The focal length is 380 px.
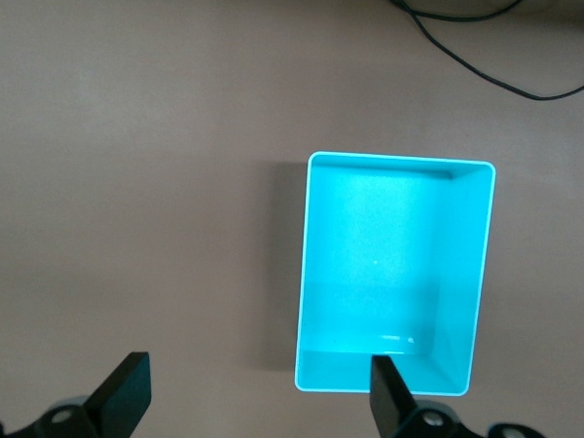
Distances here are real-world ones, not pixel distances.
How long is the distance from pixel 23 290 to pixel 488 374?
762 mm

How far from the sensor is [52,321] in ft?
1.92

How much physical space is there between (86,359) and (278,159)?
0.44m

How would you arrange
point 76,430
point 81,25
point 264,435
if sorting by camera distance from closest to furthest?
point 76,430 → point 81,25 → point 264,435

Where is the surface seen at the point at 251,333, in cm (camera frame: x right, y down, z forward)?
(-6.5, 18.3, 59.9)

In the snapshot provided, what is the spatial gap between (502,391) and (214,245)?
1.766 ft

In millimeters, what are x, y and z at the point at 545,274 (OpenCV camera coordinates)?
(411, 91, 608)

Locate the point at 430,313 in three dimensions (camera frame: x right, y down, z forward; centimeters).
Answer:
(22.3, 15.3, 60.4)

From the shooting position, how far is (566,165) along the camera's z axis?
0.59 m

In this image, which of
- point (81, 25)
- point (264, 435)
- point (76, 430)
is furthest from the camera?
point (264, 435)

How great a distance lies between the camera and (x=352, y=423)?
24.57 inches

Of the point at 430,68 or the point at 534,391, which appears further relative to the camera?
the point at 534,391

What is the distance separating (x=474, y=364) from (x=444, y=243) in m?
0.22

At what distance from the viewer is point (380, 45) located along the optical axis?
1.830ft

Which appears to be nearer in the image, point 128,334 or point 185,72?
point 185,72

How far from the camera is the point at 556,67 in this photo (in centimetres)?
57.2

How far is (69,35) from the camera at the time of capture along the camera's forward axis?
538mm

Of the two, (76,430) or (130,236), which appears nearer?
(76,430)

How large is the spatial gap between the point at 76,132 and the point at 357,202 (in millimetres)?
434

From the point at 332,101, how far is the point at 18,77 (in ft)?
1.50

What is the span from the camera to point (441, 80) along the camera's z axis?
56.7 centimetres

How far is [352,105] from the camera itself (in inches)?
22.29

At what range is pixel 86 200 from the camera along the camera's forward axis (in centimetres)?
56.5
